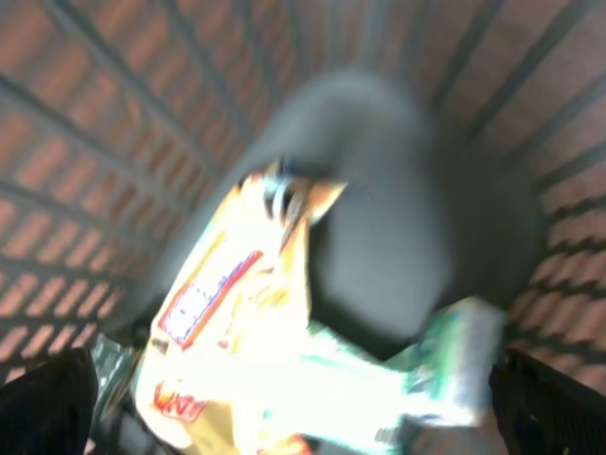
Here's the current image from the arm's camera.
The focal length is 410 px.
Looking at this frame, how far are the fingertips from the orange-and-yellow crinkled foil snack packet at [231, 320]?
172 millimeters
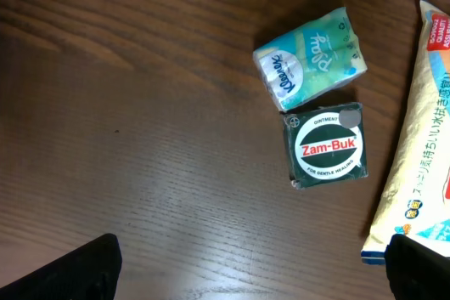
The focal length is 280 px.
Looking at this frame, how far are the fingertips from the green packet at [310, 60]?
155 millimeters
